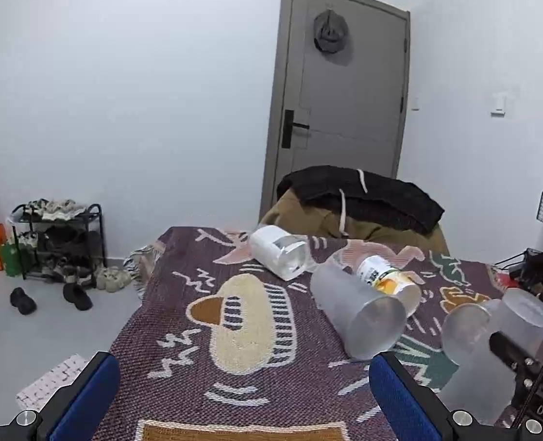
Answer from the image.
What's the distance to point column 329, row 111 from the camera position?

around 174.6 centimetres

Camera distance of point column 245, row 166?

around 179.8 centimetres

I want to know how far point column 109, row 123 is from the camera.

around 158.4 centimetres

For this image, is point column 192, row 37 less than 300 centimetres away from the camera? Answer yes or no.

yes

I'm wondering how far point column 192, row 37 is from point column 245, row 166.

around 88.8 centimetres

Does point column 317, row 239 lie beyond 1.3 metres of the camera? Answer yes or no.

no

